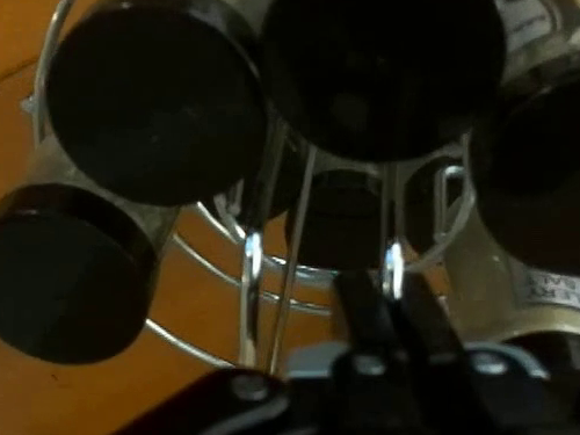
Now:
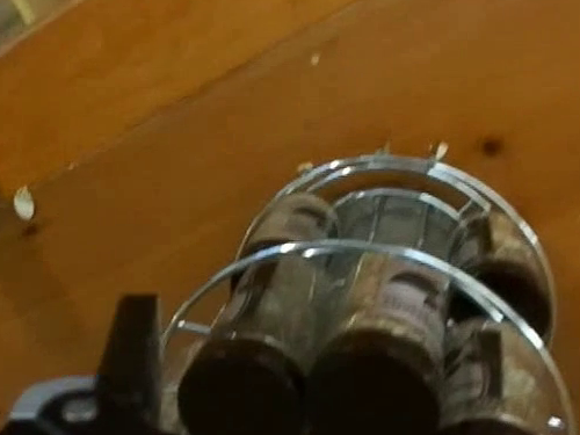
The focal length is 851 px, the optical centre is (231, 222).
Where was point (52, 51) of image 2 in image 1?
out of view
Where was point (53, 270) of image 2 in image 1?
out of view
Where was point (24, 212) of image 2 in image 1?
out of view
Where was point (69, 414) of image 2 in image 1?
on the gripper
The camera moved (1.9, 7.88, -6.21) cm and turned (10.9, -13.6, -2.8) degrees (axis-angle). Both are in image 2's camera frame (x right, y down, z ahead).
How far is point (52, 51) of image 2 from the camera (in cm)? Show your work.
In image 1: out of view, so can't triangulate
Estimated depth ≈ 51.1 cm
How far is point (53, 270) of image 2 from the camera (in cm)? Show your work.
In image 1: out of view, so can't triangulate
Estimated depth ≈ 56.9 cm
